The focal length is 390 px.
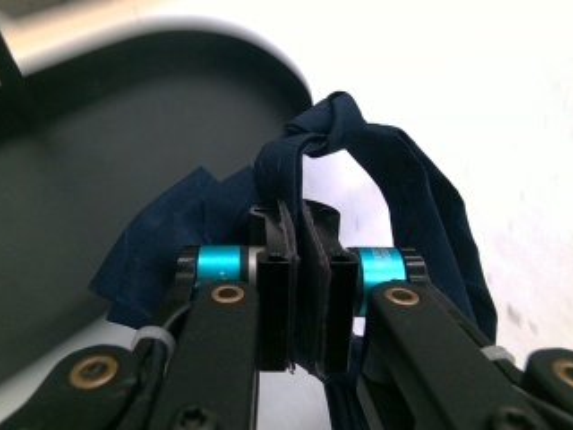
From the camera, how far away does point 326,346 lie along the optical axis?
8.4cm

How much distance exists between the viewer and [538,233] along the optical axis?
242 millimetres

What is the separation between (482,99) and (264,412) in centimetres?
27.5

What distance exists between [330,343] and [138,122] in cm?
21.5

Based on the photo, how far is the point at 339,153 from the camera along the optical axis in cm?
25.8

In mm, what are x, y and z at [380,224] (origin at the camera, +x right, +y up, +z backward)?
(54, -6, -230)

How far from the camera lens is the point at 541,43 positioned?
1.198ft

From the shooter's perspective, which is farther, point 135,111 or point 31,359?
point 135,111

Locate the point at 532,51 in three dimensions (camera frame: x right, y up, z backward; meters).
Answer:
(0.214, 0.143, -0.357)

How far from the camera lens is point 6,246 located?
7.45 inches

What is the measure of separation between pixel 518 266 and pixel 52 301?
0.25 m

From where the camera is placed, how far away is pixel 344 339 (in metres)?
0.08

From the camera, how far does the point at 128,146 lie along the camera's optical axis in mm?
237

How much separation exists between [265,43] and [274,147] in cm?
24.4

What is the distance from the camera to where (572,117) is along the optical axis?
0.31 meters

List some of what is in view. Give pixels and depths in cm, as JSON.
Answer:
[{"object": "dark blue cloth", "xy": [410, 196], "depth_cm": 11.6}]

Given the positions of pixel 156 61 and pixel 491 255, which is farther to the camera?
pixel 156 61

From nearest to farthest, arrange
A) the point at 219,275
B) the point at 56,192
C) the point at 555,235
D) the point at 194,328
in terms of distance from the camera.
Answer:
1. the point at 194,328
2. the point at 219,275
3. the point at 56,192
4. the point at 555,235
